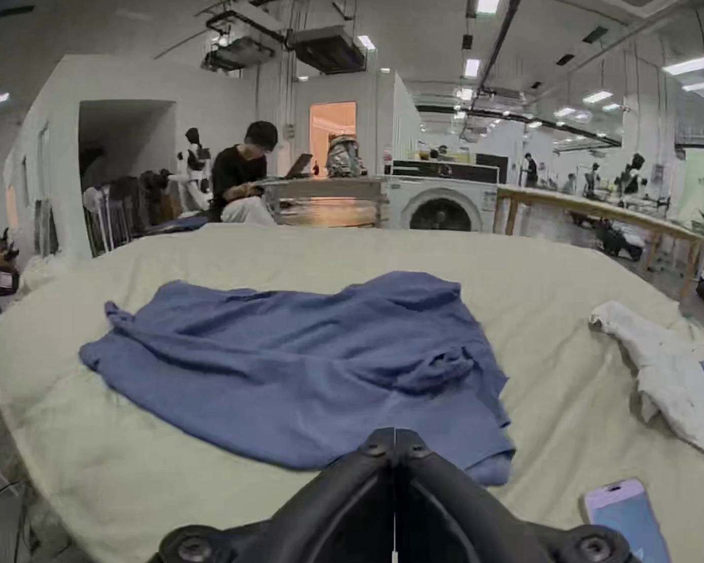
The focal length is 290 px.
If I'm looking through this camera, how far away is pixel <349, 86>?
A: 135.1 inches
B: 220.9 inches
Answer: B
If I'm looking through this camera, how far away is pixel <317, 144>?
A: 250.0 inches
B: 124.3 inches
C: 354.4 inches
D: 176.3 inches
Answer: A
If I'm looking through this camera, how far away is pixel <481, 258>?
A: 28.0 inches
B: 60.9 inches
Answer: A
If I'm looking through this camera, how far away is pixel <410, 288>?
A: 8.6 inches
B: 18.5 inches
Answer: B
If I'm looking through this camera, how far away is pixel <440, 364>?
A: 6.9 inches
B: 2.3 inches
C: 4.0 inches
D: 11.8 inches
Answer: D
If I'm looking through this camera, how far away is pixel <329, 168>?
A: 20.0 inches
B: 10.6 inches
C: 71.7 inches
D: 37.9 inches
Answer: C
